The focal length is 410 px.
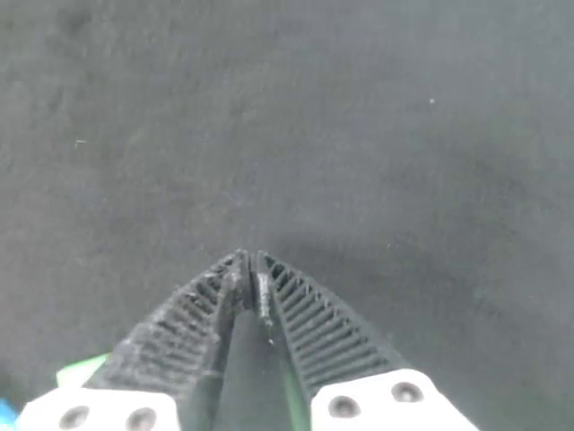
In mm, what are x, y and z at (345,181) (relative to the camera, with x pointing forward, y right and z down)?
(154, 24, -10)

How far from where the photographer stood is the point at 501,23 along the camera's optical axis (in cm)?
17.7

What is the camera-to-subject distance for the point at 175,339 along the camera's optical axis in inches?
3.57

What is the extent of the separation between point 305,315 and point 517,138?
12.8 centimetres

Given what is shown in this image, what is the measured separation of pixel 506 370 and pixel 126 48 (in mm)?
183

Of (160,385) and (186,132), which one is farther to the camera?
(186,132)

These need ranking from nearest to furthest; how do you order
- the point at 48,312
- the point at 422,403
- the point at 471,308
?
1. the point at 422,403
2. the point at 48,312
3. the point at 471,308

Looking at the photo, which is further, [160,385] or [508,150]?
[508,150]

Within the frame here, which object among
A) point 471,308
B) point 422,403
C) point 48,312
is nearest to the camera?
point 422,403

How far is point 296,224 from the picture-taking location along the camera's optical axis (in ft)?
0.485

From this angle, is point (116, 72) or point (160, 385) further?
point (116, 72)

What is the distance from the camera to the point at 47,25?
0.143 metres

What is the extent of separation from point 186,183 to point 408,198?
83 mm

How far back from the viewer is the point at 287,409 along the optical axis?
139 mm

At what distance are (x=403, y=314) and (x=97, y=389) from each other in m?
0.108

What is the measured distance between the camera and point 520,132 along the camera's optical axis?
17.0 centimetres

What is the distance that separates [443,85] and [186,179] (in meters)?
0.110

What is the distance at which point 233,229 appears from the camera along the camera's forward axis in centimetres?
14.4

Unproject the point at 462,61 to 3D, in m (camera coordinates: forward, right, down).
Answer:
(0.170, 0.075, -0.062)

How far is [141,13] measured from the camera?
0.489 feet

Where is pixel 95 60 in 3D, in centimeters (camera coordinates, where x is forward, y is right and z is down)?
(14.4, -6.5, -5.2)

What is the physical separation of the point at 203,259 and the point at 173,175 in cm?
3.1

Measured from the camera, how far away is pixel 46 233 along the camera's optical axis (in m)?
0.133
